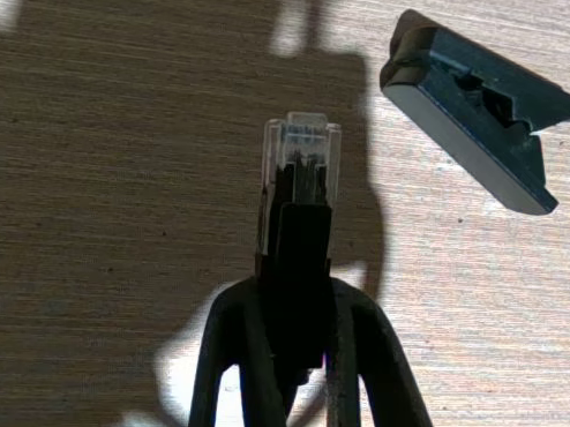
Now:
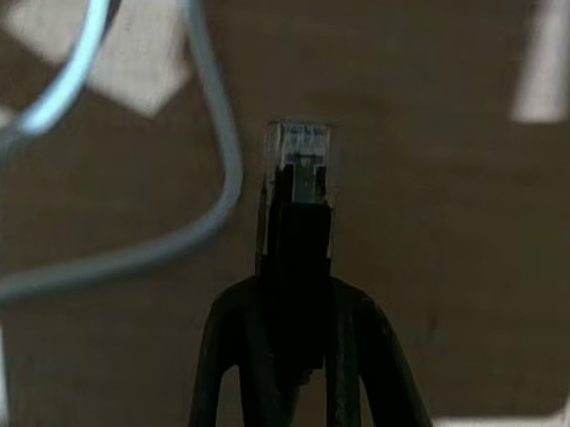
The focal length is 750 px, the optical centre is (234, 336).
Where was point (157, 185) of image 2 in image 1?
out of view
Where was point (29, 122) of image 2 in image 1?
out of view
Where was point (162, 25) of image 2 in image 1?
out of view
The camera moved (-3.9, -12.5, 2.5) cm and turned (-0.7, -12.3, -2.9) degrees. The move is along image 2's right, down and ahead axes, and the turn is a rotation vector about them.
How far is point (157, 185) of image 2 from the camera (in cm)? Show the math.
Match in image 1: out of view, so can't triangulate
Estimated depth ≈ 13.2 cm
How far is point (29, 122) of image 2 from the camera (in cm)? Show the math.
Match in image 1: out of view, so can't triangulate
Estimated depth ≈ 12.9 cm
